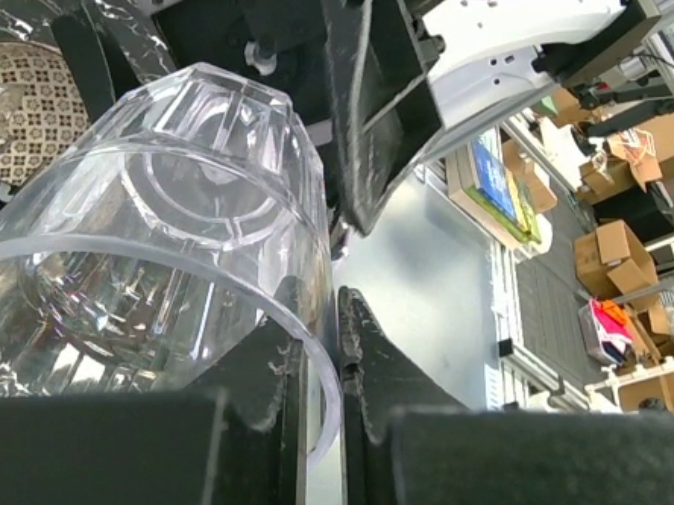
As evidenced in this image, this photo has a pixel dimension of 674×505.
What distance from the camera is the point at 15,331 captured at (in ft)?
0.43

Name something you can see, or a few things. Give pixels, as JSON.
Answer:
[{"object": "beige bowl", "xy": [6, 114]}]

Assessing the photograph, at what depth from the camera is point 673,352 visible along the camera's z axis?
349.7cm

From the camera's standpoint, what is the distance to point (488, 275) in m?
1.05

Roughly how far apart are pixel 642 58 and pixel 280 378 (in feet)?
3.70

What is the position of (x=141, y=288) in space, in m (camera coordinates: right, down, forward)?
(-0.049, 0.009, 0.149)

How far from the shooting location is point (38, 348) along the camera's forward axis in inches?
5.28

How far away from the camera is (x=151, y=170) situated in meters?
0.11

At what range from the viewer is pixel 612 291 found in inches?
143.61

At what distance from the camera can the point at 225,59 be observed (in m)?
0.25

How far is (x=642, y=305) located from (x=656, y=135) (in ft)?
4.18

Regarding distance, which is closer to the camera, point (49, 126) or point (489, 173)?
point (49, 126)

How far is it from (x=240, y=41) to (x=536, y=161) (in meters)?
1.38

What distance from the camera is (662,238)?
3916mm

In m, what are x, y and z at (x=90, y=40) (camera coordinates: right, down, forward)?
(-0.098, -0.085, 0.229)

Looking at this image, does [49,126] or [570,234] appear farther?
[570,234]

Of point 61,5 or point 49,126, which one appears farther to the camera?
point 61,5

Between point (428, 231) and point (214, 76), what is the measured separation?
0.82m
